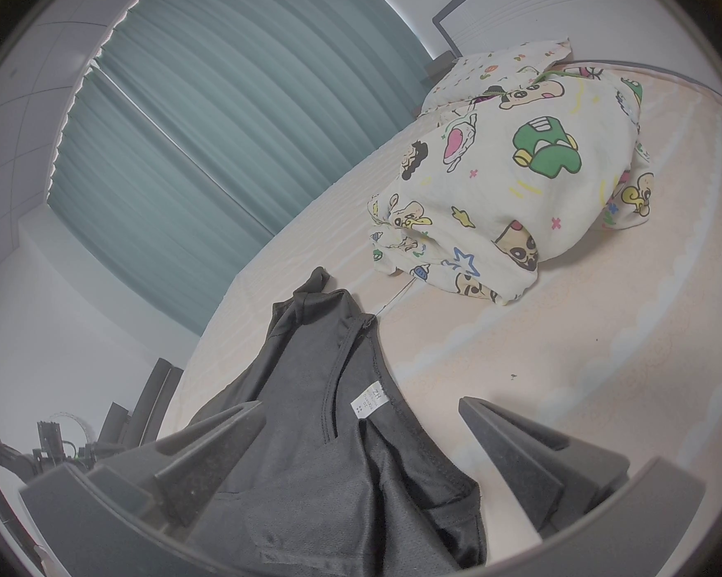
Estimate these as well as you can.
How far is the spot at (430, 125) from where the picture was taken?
65 cm
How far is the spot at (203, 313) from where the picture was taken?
200 cm
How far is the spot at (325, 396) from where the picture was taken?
19 cm
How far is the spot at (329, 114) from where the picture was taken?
116 cm
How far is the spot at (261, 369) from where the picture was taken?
28 cm
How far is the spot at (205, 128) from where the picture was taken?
104 cm
